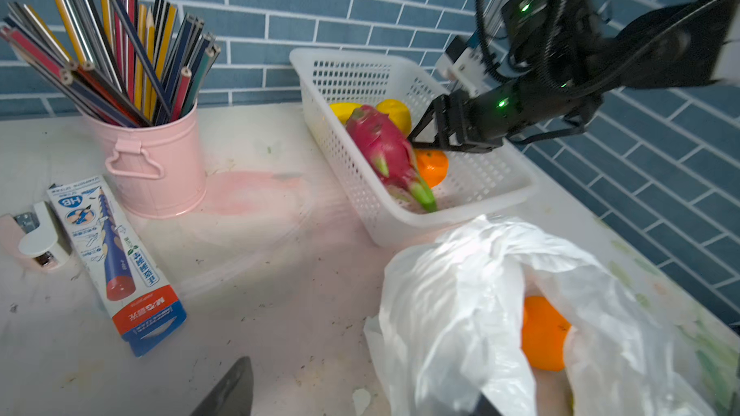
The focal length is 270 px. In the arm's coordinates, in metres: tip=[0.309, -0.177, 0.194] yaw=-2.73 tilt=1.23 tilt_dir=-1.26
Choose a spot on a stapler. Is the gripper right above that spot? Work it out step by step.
Stapler: at (33, 239)
Spot straight below the gripper: below the picture
Gap right in the picture ≈ -0.238 m
Gap up in the picture ≈ 0.126 m
Picture right, in the arm's axes = (cos(yaw), sin(yaw)) = (cos(-2.73), sin(-2.73)) = (-0.916, -0.400)
Picture up, in the arm's axes = (-sin(yaw), cos(yaw)) = (0.400, -0.916)
Move = gap right * picture right + gap up * picture up = -0.238 * (-0.916, -0.400) + 0.126 * (0.400, -0.916) = (0.268, -0.020) m
Goal = tip + move = (0.309, -0.177) + (0.268, -0.020) = (0.577, -0.197) m
Distance to move = sqrt(0.268^2 + (-0.020)^2) = 0.269 m
Lined up (within 0.02 m)? 0.269 >= 0.02, so no
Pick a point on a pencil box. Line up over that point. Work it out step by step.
Pencil box: at (117, 264)
Spot straight below the gripper: below the picture
Gap right in the picture ≈ -0.170 m
Gap up in the picture ≈ 0.118 m
Picture right, in the arm's axes = (cos(yaw), sin(yaw)) = (cos(-2.73), sin(-2.73)) = (-0.916, -0.400)
Picture up, in the arm's axes = (-sin(yaw), cos(yaw)) = (0.400, -0.916)
Move = gap right * picture right + gap up * picture up = -0.170 * (-0.916, -0.400) + 0.118 * (0.400, -0.916) = (0.203, -0.040) m
Goal = tip + move = (0.309, -0.177) + (0.203, -0.040) = (0.512, -0.217) m
Distance to move = sqrt(0.203^2 + (-0.040)^2) = 0.207 m
Lined up before moving (within 0.02 m)? 0.207 >= 0.02, so no
